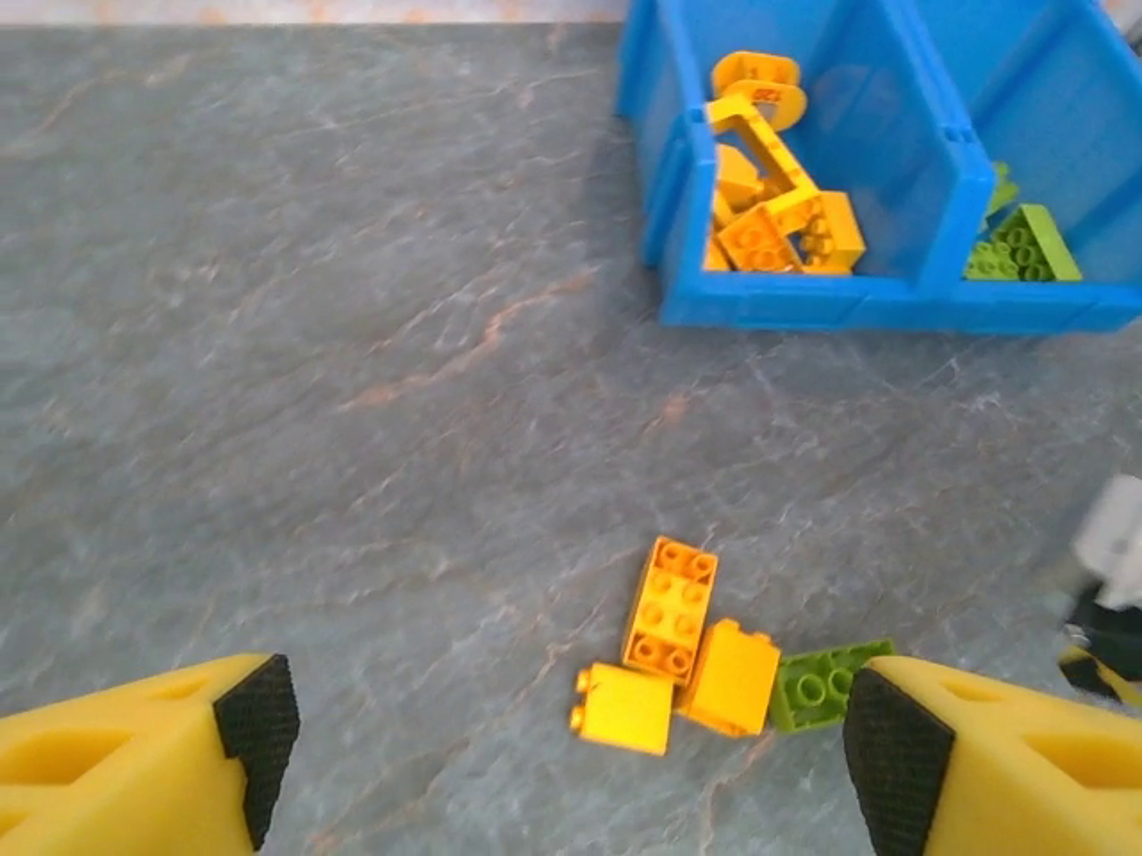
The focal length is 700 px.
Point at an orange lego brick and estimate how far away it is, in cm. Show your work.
Position in the image: (664, 628)
Edges: (652, 673), (689, 546)
Apparent span = √((689 − 652)² + (673 − 546)²) = 132 px
Physical span ≈ 6.3 cm
Depth = focal length × physical span / apparent span = 700 × 6.3 / 132 = 33.4 cm
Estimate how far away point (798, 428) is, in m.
0.409
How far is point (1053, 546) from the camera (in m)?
0.400
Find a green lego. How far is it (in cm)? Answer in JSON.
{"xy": [1041, 254], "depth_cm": 46.0}
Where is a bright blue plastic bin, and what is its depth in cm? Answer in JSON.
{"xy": [930, 90], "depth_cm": 38.7}
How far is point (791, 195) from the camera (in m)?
0.428
